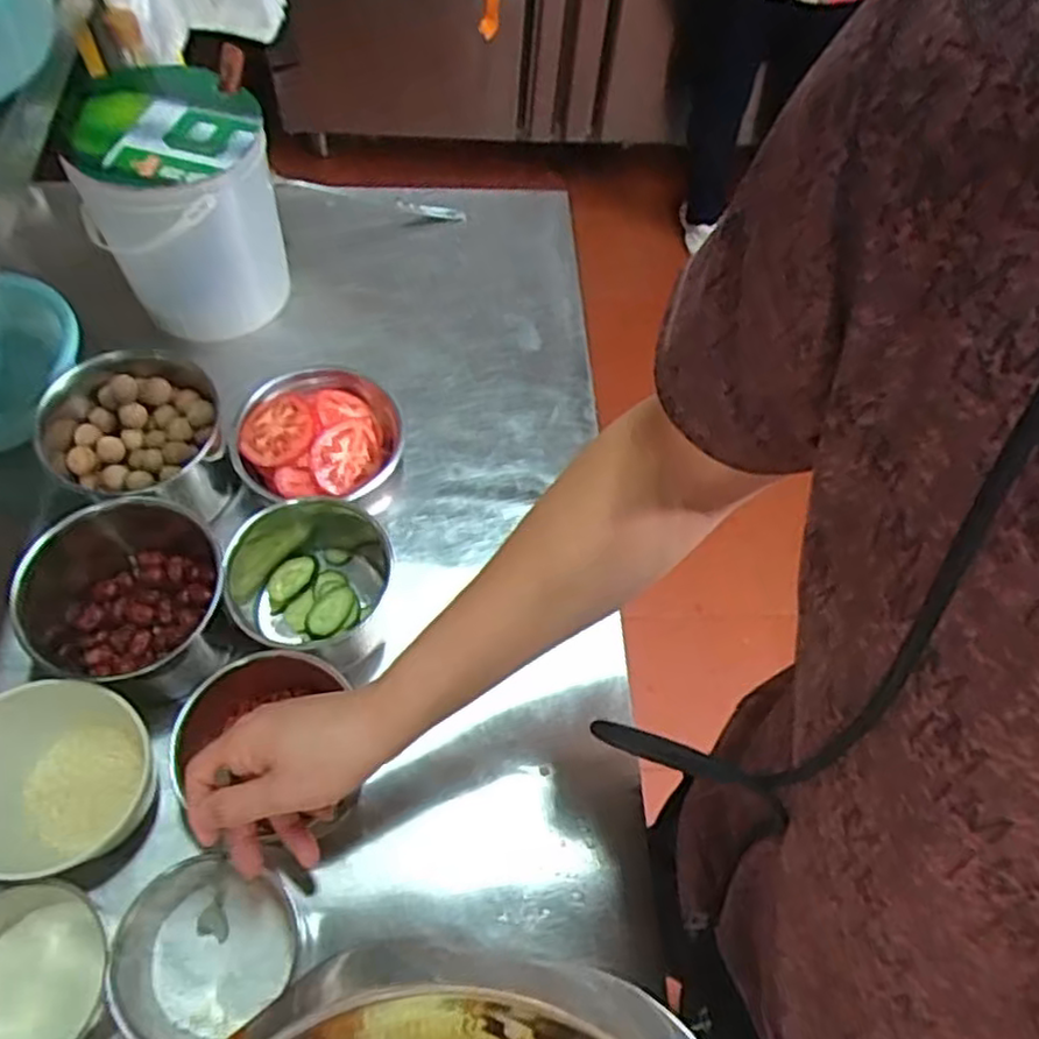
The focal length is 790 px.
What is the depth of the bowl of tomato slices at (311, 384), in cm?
77.8
